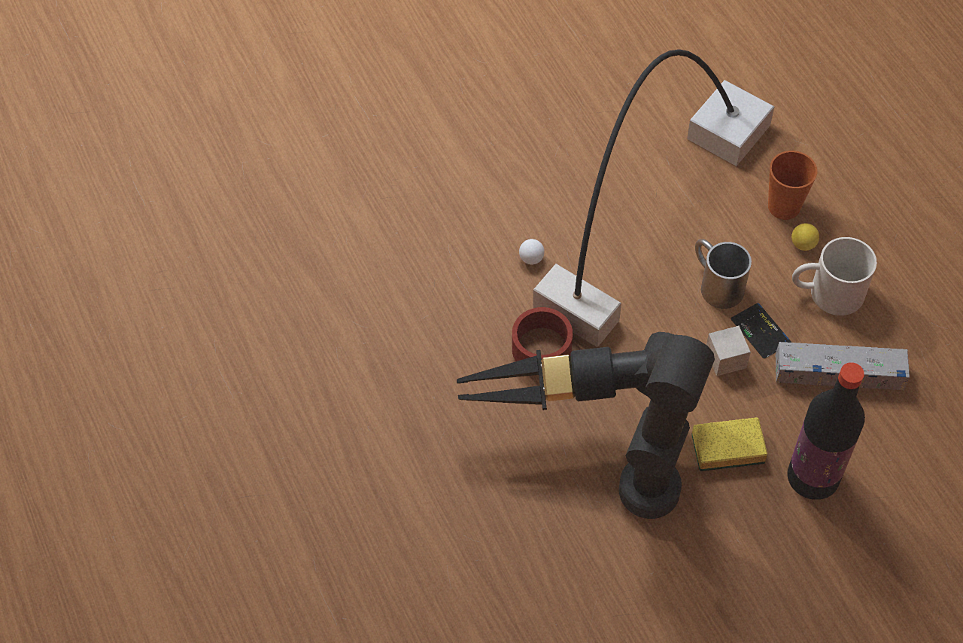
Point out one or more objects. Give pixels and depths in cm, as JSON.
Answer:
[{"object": "sponge", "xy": [729, 444], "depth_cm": 224.4}]

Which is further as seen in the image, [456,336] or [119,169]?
[119,169]

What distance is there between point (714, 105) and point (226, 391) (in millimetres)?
916

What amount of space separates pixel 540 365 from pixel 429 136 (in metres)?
0.557

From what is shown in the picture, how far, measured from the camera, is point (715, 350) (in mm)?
2305

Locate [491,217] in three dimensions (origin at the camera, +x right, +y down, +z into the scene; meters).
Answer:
(0.016, -0.168, 2.497)

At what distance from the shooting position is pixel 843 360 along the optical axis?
7.549ft

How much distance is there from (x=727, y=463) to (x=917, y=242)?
0.519 meters

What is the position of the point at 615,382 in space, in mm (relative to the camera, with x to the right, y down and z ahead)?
(189, 86, 2179)

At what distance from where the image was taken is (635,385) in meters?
2.185

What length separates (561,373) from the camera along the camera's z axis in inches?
86.16

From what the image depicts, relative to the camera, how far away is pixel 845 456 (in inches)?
83.48

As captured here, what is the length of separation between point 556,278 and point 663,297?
17.7 cm

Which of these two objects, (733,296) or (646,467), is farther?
(733,296)

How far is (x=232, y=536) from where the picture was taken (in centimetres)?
221.3

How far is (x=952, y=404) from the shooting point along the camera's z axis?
230.4 centimetres

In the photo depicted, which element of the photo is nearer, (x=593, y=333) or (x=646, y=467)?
(x=646, y=467)

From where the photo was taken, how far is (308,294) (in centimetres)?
242.6
